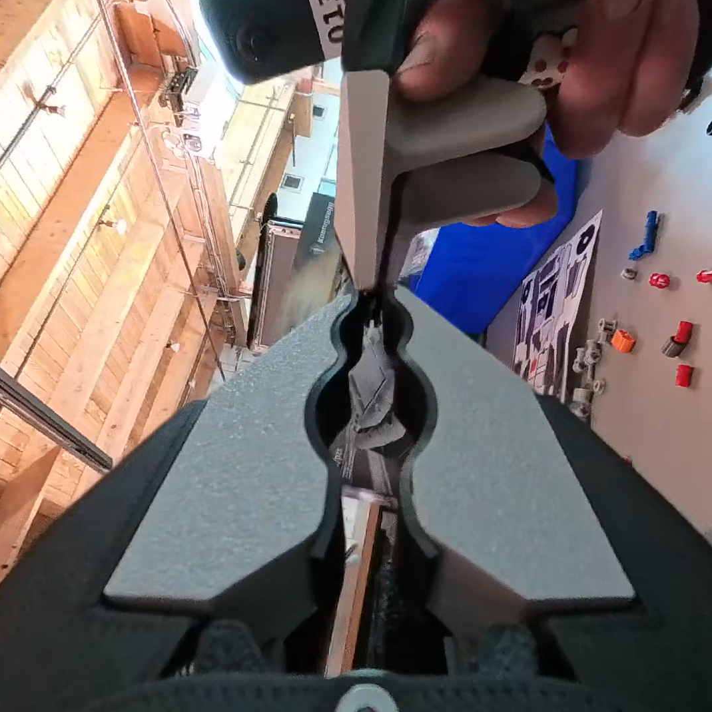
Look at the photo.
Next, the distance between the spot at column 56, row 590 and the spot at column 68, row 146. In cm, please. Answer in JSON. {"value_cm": 502}
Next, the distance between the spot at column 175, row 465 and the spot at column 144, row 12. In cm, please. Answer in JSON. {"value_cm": 543}
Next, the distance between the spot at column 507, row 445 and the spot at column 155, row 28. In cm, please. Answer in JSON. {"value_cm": 551}
